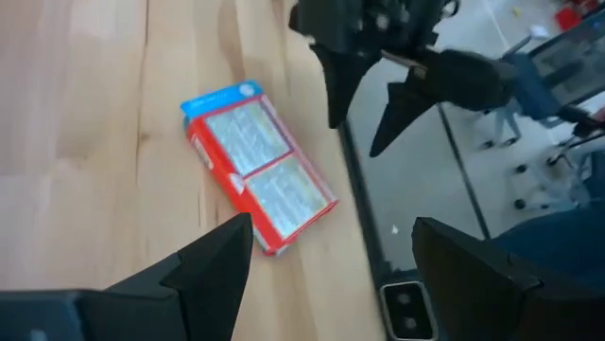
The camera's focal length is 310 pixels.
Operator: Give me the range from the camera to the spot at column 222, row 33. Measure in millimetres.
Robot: About 312 millimetres
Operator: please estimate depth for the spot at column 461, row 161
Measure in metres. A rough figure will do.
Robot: About 2.04 metres
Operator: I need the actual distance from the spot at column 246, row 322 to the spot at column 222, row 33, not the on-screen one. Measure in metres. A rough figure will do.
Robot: About 0.27 metres
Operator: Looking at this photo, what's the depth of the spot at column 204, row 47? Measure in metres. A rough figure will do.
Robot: About 0.29 metres
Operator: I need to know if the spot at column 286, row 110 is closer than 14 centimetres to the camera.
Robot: No
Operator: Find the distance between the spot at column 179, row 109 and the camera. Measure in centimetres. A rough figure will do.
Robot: About 25 centimetres
